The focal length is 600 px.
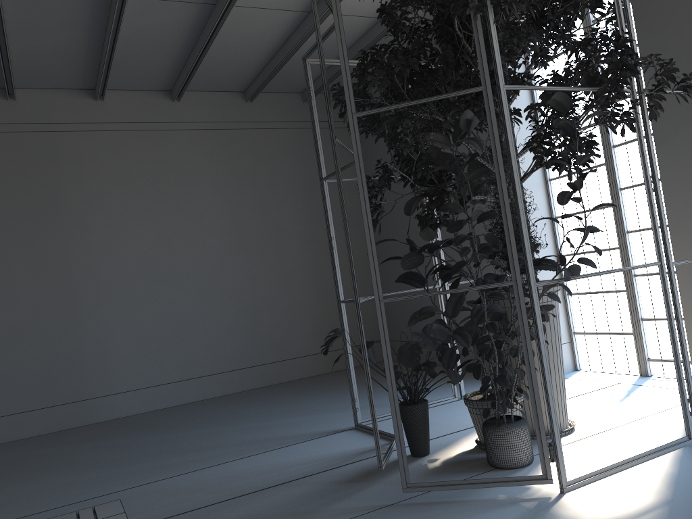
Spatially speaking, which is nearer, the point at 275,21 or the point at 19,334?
the point at 275,21

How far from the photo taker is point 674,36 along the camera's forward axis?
180 inches

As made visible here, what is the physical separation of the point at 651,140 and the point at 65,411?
704 cm

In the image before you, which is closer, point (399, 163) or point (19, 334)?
point (399, 163)

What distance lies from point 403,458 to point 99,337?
5.51 m

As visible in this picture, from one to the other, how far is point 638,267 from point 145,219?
6.33 metres

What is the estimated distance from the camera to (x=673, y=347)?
376 cm

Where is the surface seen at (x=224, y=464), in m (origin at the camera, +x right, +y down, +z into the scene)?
(-0.97, 1.64, 4.79)

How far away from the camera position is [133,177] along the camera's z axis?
26.5 ft

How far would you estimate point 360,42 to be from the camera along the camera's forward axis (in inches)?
297

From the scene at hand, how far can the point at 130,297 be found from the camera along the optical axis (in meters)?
7.90

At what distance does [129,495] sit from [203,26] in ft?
15.9

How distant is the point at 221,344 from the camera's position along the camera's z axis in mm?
8373

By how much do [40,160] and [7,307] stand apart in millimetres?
1886

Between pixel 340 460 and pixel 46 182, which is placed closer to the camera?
pixel 340 460

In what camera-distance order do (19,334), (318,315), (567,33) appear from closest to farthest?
1. (567,33)
2. (19,334)
3. (318,315)

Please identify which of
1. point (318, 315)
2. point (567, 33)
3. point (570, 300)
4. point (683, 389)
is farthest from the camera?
point (318, 315)

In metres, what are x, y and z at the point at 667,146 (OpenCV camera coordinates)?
(2.53, -0.89, 4.72)

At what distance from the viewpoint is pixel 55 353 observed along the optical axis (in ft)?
24.5

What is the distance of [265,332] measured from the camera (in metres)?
8.67

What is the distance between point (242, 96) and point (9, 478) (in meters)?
5.80

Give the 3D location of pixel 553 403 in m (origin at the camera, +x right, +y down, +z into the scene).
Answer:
(1.14, 0.79, 3.28)

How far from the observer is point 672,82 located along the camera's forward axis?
150 inches
